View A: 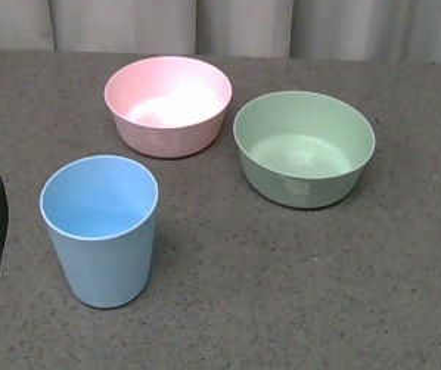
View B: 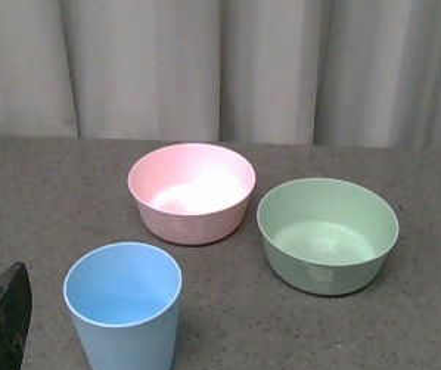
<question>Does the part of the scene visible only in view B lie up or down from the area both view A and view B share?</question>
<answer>up</answer>
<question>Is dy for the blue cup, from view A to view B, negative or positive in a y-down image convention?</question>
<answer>positive</answer>
